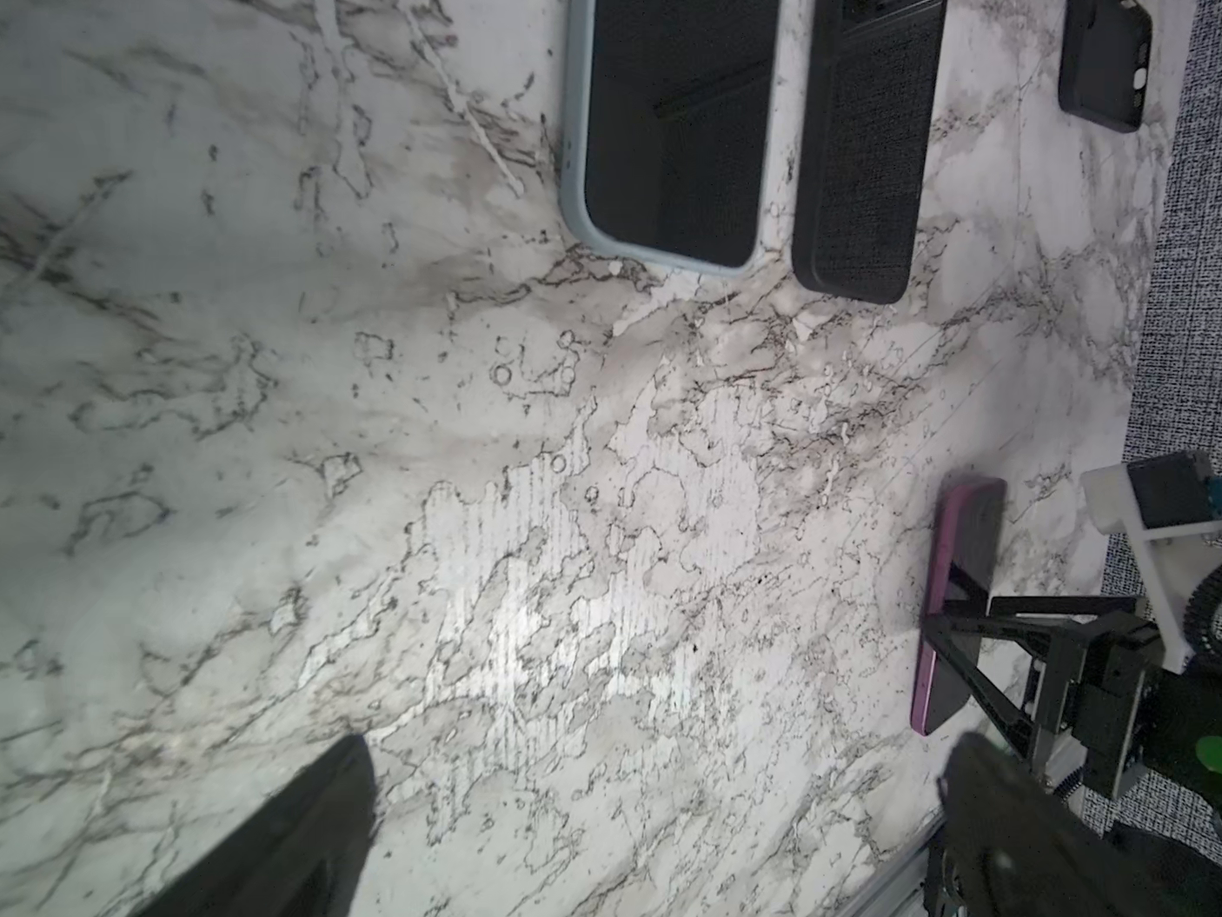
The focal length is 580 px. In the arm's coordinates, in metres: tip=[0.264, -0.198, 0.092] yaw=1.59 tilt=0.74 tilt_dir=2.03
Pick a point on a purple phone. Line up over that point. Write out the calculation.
Purple phone: at (971, 507)
Going straight down, the gripper lands at: (445, 589)
Offset right in the image ≈ 0.305 m
Offset up in the image ≈ -0.034 m (as if seen from straight overhead; perspective puts the point's pixel above the landing spot)
Image right, in the arm's axes = (cos(yaw), sin(yaw)) = (cos(1.59), sin(1.59)) = (-0.019, 1.000)
Image up, in the arm's axes = (-sin(yaw), cos(yaw)) = (-1.000, -0.019)
Move = offset right · image right + offset up · image up = 0.305 · (-0.019, 1.000) + (-0.034) · (-1.000, -0.019) = (0.028, 0.306) m
Goal = tip + move = (0.264, -0.198) + (0.028, 0.306) = (0.292, 0.108) m
Distance to move = √(0.028² + 0.306²) = 0.307 m
Lined up before the move (within 0.02 m)? 0.307 ≥ 0.02, so no
